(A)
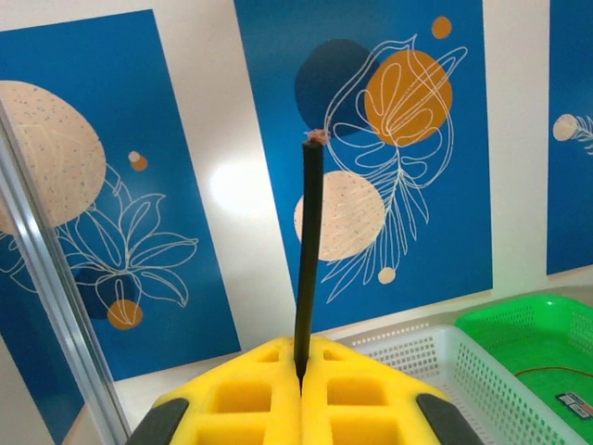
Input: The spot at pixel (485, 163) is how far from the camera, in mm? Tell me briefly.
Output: 690 millimeters or so.
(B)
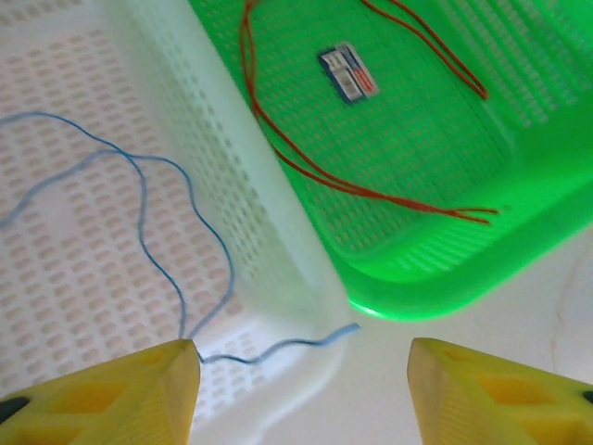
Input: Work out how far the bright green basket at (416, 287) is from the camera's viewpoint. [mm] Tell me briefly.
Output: 187 millimeters, roughly.
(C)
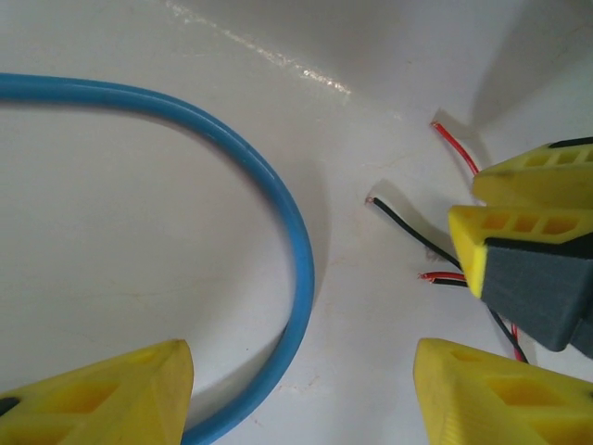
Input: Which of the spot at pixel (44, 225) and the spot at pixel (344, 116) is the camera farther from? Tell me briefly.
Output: The spot at pixel (344, 116), I'd say.
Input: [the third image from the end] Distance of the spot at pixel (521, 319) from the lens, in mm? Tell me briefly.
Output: Estimated at 753 millimeters.
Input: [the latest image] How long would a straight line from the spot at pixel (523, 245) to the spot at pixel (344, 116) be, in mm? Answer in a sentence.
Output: The distance is about 95 millimeters.
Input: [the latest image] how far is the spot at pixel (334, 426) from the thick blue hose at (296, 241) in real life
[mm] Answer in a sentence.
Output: It comes to 96 millimeters.
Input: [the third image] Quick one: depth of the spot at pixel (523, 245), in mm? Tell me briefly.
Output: 132 millimeters, roughly.
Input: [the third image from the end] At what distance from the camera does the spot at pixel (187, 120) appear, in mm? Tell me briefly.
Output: Depth: 598 millimeters.
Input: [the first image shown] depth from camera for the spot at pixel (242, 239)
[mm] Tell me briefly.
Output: About 663 millimeters.
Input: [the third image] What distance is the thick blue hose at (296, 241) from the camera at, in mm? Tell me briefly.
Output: Roughly 163 millimeters from the viewpoint.
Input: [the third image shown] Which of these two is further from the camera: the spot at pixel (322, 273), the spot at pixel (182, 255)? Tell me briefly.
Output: The spot at pixel (322, 273), I'd say.
